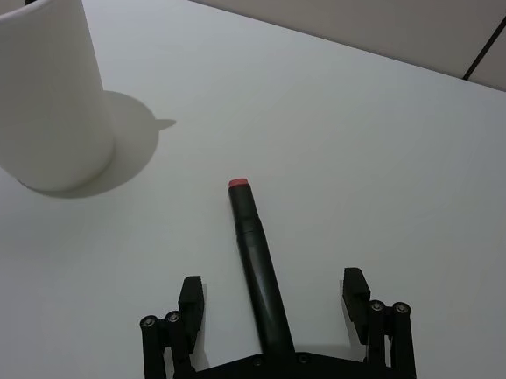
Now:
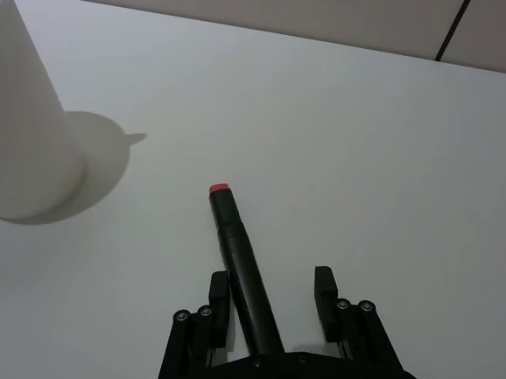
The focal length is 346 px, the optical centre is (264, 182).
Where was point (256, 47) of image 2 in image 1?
[288, 47]
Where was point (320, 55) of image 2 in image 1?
[350, 61]
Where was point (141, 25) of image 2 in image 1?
[177, 13]
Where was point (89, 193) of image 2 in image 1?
[117, 173]
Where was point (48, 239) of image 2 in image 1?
[75, 213]
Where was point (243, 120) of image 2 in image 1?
[270, 118]
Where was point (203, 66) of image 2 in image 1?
[235, 60]
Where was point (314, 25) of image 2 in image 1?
[347, 31]
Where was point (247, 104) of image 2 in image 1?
[275, 102]
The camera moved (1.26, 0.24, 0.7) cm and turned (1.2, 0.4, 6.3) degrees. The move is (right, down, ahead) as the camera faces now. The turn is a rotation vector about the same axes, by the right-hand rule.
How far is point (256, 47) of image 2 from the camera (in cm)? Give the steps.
Match in image 1: (288, 47)
Lens distortion: small
Corrected for the turn = (288, 47) rotated by (-1.2, -0.4, -6.3) degrees = (271, 54)
Disparity in x = 271 - 256 = 15 px
Pixels from centre = 271 - 264 = 7 px
Depth = (focal length * move right - pixels from centre * move ahead) / disparity = (346 * 1.26 - 7 * 0.7) / 15 = (435.96 - 4.9) / 15 = 431.06 / 15 = 28.7 cm
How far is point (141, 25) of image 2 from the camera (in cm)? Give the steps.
Match in image 1: (177, 13)
Lens distortion: small
Corrected for the turn = (177, 13) rotated by (-1.2, -0.4, -6.3) degrees = (158, 32)
Disparity in x = 158 - 141 = 17 px
Pixels from centre = 158 - 264 = -106 px
Depth = (focal length * move right - pixels from centre * move ahead) / disparity = (346 * 1.26 - (-106) * 0.7) / 17 = (435.96 - (-74.2)) / 17 = 510.16 / 17 = 30.0 cm
